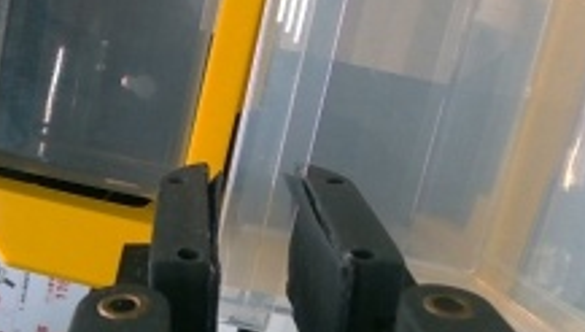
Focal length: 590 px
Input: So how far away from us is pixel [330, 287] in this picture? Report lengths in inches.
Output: 3.2
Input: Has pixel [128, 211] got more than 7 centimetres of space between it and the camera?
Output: yes
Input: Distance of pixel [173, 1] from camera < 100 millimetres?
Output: no
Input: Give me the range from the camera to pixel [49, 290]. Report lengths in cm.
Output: 136.5
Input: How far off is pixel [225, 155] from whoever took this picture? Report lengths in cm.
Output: 17.7
